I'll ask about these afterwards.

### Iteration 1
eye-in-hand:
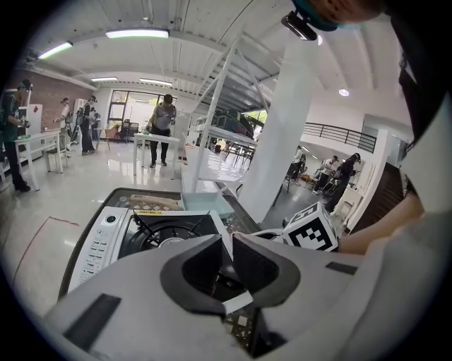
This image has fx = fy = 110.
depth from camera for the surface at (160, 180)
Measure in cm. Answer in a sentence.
Looking through the camera, the surface at (160, 180) is about 181.8 centimetres away.
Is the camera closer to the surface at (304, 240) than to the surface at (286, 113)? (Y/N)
Y
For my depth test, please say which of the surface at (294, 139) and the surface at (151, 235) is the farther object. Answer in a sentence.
Of the surface at (294, 139) and the surface at (151, 235), the more distant from the viewpoint is the surface at (294, 139).
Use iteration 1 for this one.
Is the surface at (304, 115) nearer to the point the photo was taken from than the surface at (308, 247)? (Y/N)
N
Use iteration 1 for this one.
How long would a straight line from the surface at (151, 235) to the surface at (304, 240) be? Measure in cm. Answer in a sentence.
As the crow flies, the surface at (151, 235) to the surface at (304, 240) is 27.6 centimetres.

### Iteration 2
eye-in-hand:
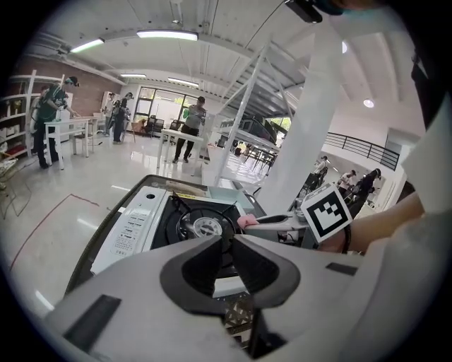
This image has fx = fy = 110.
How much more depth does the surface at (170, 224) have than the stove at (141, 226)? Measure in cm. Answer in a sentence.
The range offset of the surface at (170, 224) beyond the stove at (141, 226) is 3.7 centimetres.
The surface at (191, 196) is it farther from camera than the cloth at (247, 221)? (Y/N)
Y
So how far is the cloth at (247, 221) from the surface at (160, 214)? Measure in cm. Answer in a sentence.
The actual distance between the cloth at (247, 221) and the surface at (160, 214) is close to 19.9 centimetres.

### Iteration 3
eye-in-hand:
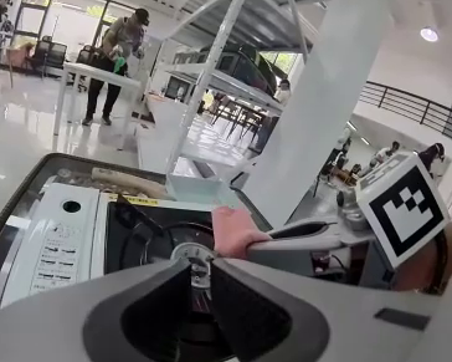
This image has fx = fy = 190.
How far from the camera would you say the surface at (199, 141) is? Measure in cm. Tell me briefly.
The depth of the surface at (199, 141) is 121.9 centimetres.
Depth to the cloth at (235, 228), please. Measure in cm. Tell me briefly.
The depth of the cloth at (235, 228) is 24.6 centimetres.
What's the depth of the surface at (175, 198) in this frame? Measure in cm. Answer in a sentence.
The range from the camera to the surface at (175, 198) is 40.5 centimetres.
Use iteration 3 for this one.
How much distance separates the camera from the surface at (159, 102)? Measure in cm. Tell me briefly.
The surface at (159, 102) sits 187.8 centimetres from the camera.
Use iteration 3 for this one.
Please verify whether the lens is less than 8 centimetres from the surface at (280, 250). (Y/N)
N
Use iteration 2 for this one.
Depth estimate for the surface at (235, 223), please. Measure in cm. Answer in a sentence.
The surface at (235, 223) lies at roughly 27.7 centimetres from the camera.
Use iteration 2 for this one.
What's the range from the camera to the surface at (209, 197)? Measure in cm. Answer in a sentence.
Seen from the camera, the surface at (209, 197) lies at a depth of 43.7 centimetres.
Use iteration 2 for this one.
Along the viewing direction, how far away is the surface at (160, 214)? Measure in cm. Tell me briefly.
The depth of the surface at (160, 214) is 21.3 centimetres.
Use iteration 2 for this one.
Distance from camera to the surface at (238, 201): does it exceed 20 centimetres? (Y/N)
Y
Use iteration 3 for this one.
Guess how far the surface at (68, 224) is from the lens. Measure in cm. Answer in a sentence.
The surface at (68, 224) appears at a camera distance of 16.8 centimetres.
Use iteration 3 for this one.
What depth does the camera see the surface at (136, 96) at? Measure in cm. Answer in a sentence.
By my estimate, the surface at (136, 96) is 174.6 centimetres from the camera.
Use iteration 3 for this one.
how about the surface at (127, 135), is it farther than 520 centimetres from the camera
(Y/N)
N
